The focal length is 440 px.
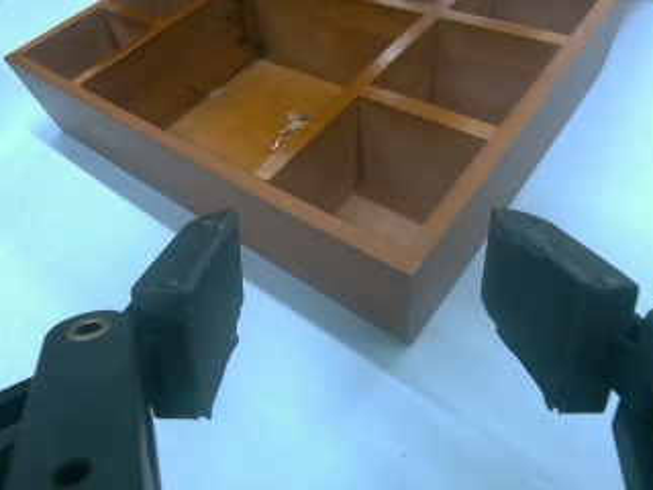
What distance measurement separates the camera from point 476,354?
6.36 inches

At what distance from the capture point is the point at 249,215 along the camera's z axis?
6.74 inches

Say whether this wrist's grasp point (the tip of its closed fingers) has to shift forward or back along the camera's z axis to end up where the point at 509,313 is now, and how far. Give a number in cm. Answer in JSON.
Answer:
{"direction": "back", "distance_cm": 1.9}

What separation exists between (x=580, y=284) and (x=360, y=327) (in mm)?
109

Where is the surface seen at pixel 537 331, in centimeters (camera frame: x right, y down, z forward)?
(4.0, 1.7, 8.4)

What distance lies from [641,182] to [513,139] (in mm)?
92

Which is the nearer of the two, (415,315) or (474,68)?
(415,315)

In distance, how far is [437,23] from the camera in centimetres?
20.1

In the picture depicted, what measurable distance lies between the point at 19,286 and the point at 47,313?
2.6 cm

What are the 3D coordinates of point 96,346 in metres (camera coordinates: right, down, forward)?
(-0.034, 0.015, 0.065)

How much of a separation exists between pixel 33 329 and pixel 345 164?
0.15m

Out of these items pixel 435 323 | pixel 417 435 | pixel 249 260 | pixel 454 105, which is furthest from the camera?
pixel 454 105

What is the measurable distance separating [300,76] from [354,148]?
107 millimetres

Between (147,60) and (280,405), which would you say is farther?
(147,60)

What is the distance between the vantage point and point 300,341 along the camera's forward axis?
17.4 centimetres

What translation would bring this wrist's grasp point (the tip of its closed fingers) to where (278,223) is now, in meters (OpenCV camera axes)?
(-0.027, -0.016, 0.046)

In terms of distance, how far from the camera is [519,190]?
0.20 m

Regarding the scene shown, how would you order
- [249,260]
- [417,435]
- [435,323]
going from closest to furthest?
[417,435] < [435,323] < [249,260]

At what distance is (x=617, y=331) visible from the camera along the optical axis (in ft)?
0.24

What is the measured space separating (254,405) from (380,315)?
0.06 meters

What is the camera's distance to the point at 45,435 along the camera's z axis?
5.1 cm

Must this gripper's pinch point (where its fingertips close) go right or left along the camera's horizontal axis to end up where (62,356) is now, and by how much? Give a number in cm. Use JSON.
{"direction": "left", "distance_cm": 4.8}

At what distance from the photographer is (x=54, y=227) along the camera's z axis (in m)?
0.23

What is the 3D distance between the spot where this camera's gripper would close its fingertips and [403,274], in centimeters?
1.9

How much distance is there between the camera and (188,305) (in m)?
0.07

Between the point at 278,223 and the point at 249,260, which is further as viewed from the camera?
the point at 249,260

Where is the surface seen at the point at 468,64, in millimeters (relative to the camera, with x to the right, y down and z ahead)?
(67, -85, 208)
